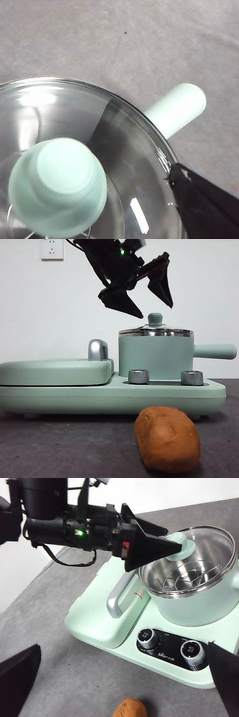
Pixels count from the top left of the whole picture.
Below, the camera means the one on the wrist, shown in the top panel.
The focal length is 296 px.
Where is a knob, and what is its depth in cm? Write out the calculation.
Position in the image: (57, 188)
Edge pixels: (23, 153), (93, 223)
Size in the image = sqrt((93 - 23)**2 + (223 - 153)**2) = 99 px
Physical size ~ 4.7 cm
Depth = focal length * physical size / size in the image = 296 * 4.7 / 99 = 14.1 cm
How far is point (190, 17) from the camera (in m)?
0.499
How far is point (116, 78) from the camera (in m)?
0.403
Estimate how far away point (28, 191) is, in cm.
13.5
